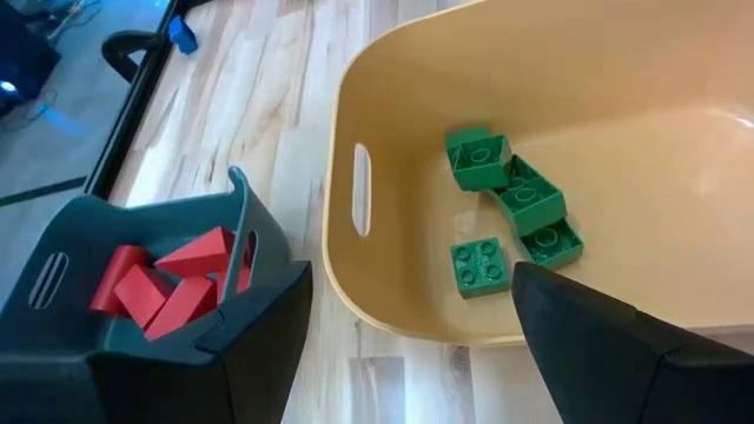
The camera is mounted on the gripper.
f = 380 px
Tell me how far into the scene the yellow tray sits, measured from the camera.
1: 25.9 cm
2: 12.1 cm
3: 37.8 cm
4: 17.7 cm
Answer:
1
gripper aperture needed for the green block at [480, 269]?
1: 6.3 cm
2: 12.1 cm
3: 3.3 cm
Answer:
3
